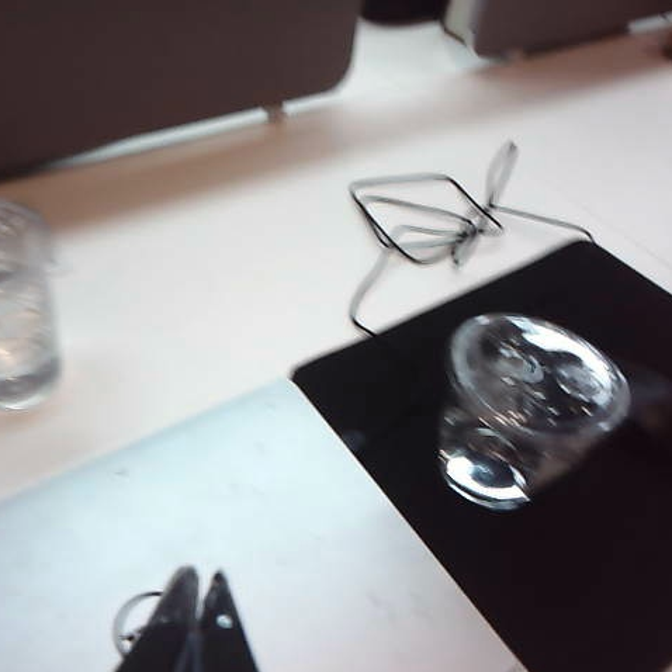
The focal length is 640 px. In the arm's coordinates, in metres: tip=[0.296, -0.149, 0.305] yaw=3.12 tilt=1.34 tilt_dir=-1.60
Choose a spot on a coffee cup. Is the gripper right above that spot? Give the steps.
Coffee cup: at (526, 408)
Going straight down, the gripper lands: below the image
Error right in the image ≈ 0.155 m
Error up in the image ≈ 0.192 m
Image right, in the arm's axes = (cos(yaw), sin(yaw)) = (cos(3.12), sin(3.12)) = (-1.000, 0.022)
Image up, in the arm's axes = (-sin(yaw), cos(yaw)) = (-0.022, -1.000)
Move = error right × image right + error up × image up = 0.155 × (-1.000, 0.022) + 0.192 × (-0.022, -1.000) = (-0.159, -0.189) m
Target = tip + move = (0.296, -0.149) + (-0.159, -0.189) = (0.137, -0.338) m
Distance to move = √((-0.159)² + (-0.189)²) = 0.247 m
Lined up (within 0.02 m)? 0.247 ≥ 0.02, so no
